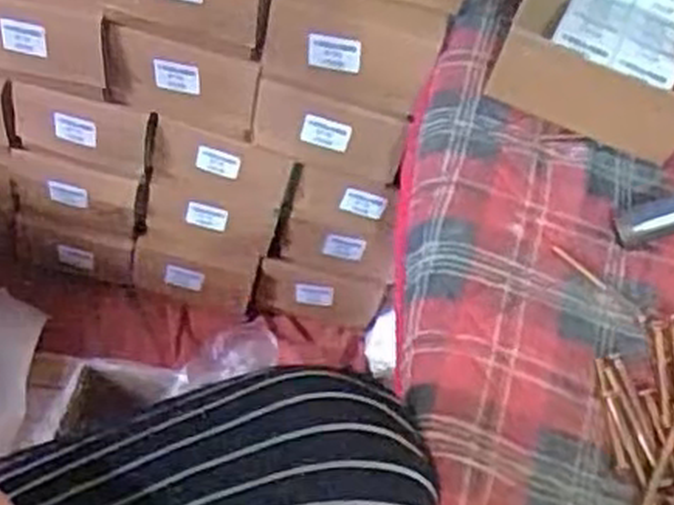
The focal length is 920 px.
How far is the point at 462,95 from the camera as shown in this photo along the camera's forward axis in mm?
652

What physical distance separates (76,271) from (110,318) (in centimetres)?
7.2

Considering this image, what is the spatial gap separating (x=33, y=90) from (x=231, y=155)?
0.183 meters

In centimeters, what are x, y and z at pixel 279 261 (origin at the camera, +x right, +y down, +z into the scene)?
(-6.1, 0.8, 96.1)

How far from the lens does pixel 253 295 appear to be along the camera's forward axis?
1.001 metres

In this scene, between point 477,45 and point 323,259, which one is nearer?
point 477,45

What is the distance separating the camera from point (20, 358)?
984mm

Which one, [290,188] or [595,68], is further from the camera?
[290,188]

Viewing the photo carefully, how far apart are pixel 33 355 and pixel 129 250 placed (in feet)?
0.503

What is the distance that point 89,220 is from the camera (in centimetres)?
93.8

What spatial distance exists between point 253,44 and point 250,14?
0.081ft

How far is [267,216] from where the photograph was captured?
90.4 cm

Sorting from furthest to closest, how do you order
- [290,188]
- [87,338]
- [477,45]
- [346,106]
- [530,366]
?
[87,338] → [290,188] → [346,106] → [477,45] → [530,366]

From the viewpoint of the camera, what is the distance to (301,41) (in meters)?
0.697

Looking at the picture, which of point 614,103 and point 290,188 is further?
point 290,188

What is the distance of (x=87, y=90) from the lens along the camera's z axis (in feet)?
2.568

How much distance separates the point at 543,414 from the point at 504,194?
0.503ft

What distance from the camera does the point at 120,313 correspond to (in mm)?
1041

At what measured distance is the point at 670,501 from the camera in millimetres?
507

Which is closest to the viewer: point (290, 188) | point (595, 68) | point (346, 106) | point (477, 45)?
point (595, 68)

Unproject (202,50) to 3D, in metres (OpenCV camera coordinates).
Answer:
(-0.108, -0.162, 0.725)

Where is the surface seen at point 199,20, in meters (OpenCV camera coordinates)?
(-0.107, -0.179, 0.699)

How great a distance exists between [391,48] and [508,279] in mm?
218
